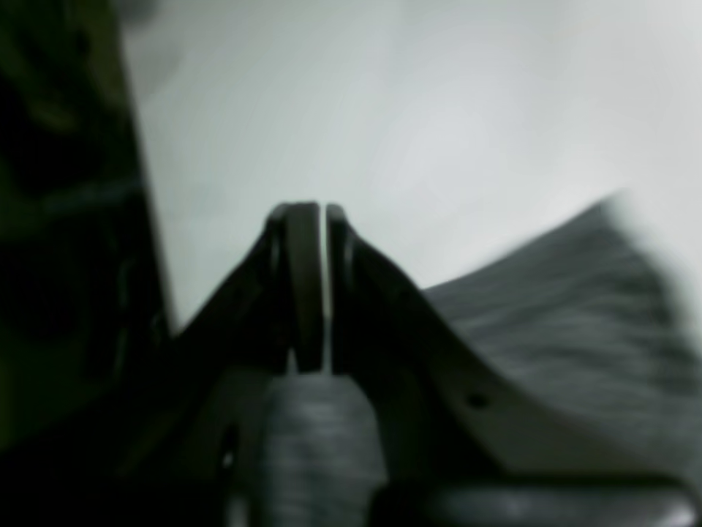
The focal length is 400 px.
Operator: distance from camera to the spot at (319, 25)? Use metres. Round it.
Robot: About 0.21 metres.
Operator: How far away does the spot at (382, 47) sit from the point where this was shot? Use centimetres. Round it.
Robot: About 22 centimetres.
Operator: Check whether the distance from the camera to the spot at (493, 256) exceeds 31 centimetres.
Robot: No.
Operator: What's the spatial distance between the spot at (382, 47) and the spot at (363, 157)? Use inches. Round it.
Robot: About 3 inches.
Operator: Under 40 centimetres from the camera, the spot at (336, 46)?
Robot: Yes.
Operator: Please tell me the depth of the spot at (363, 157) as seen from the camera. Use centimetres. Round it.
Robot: About 19 centimetres.
